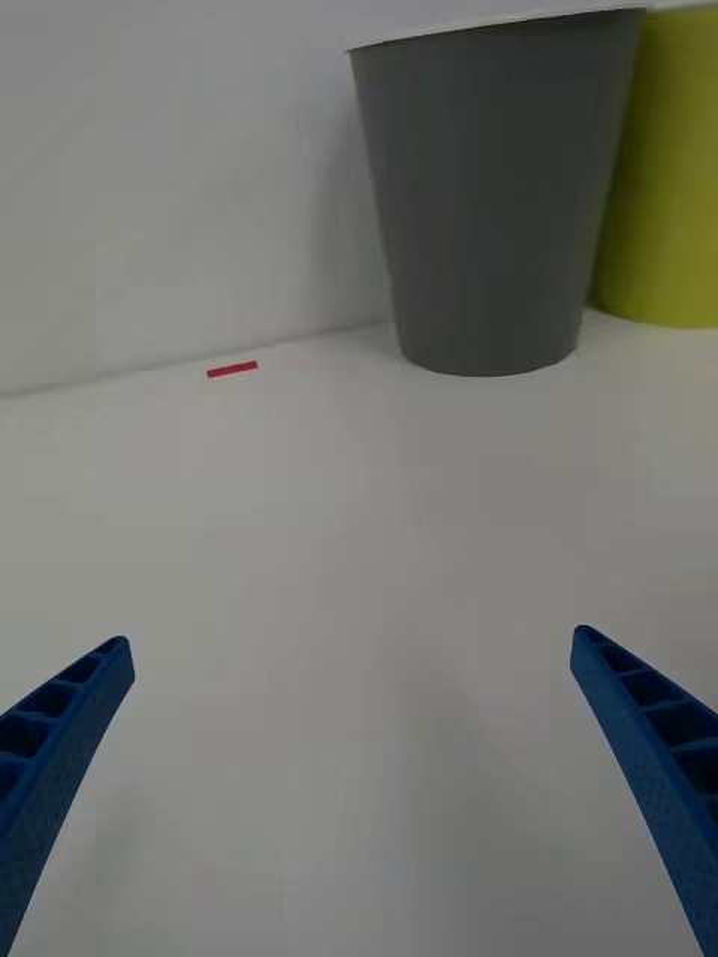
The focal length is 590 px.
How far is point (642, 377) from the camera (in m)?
0.437
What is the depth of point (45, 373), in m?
0.542
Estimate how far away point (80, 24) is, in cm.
42.4
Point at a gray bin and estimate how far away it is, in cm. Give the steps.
Position in the image: (492, 189)
Endpoints: (496, 17), (524, 372)
Apparent size = sqrt((524 - 496)^2 + (372 - 17)^2) = 356 px
True size ≈ 22.8 cm
Depth = focal length * true size / apparent size = 590 * 22.8 / 356 = 37.8 cm
